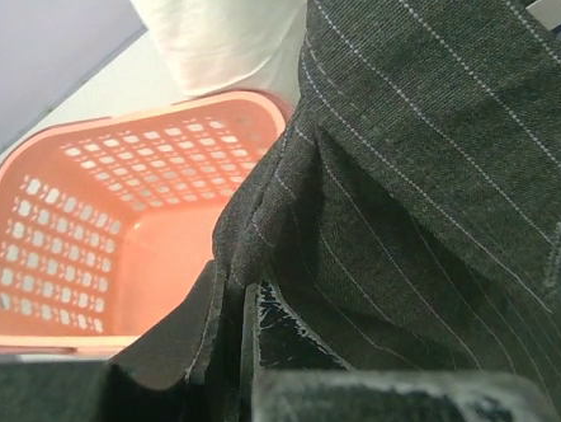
Tell me the distance from the camera to the point at column 339, row 235. Answer: About 142 millimetres.
Tell me the distance from the camera to the point at column 203, row 111. Answer: About 403 millimetres.
Tell me the distance from the camera to the point at column 151, row 28. Answer: About 338 millimetres.
Tell me the distance from the camera to the point at column 159, row 355. Answer: About 79 millimetres.
